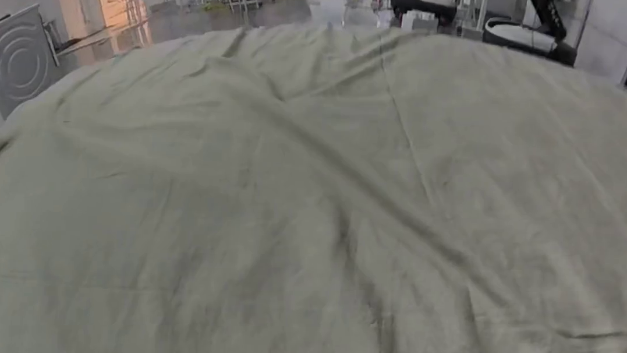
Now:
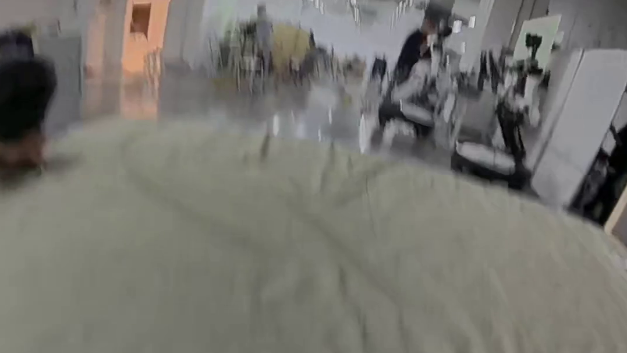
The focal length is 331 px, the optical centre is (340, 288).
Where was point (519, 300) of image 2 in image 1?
[625, 215]
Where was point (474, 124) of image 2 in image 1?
[499, 7]
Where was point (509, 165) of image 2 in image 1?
[549, 42]
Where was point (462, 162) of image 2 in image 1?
[497, 40]
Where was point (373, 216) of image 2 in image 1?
[384, 99]
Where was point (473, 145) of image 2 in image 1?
[504, 26]
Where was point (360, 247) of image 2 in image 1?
[361, 148]
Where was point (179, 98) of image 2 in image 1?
[171, 35]
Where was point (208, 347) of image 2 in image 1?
out of view
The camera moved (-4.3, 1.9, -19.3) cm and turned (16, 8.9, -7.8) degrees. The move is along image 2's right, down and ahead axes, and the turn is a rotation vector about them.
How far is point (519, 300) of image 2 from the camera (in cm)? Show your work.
Same point in image 1: (625, 215)
Lens distortion: too large to triangulate
Estimated depth ≈ 48.5 cm
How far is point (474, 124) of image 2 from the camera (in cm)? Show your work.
Same point in image 1: (499, 7)
Lens distortion: too large to triangulate
Estimated depth ≈ 428.0 cm
